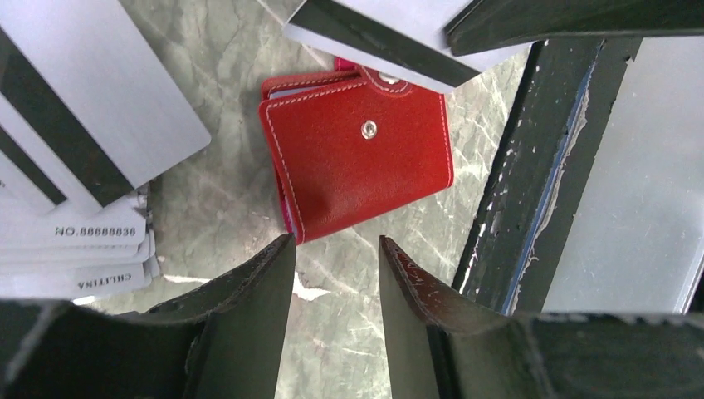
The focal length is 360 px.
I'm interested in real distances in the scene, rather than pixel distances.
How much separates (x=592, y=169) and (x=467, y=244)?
0.517 ft

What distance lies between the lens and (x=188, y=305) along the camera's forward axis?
0.249 feet

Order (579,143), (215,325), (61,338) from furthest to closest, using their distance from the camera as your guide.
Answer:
(579,143) → (215,325) → (61,338)

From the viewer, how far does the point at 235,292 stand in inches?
3.35

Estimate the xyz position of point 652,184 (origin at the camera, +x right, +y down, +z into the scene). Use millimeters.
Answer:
(339, -19, 397)

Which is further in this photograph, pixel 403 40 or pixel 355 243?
pixel 355 243

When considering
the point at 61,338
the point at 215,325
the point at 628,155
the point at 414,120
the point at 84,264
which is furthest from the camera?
the point at 628,155

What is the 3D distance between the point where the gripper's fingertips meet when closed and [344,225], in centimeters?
3.4

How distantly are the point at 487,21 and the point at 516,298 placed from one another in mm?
261

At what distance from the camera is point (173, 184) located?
6.12 inches

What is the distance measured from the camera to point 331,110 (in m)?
0.168

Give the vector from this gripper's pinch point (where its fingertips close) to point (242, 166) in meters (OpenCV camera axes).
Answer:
(-0.045, -0.034, 0.019)

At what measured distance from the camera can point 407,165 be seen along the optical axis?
19.6cm

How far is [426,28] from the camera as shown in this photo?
0.112 metres

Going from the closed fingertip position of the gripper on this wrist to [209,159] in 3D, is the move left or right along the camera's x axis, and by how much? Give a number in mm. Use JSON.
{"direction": "left", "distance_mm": 57}

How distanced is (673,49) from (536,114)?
215 millimetres

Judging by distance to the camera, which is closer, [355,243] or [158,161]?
[158,161]

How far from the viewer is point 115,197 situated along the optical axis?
13.3 cm

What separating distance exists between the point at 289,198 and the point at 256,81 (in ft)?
0.183

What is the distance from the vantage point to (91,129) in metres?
0.128

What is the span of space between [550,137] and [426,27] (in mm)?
219

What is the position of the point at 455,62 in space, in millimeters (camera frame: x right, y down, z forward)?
(39, -52, 132)

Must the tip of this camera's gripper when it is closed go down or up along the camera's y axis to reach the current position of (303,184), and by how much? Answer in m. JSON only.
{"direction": "up", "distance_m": 0.025}

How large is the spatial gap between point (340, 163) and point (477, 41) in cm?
8.2

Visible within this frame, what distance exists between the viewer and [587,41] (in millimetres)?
280

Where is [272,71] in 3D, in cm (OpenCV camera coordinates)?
(-3.6, -6.1, 16.6)
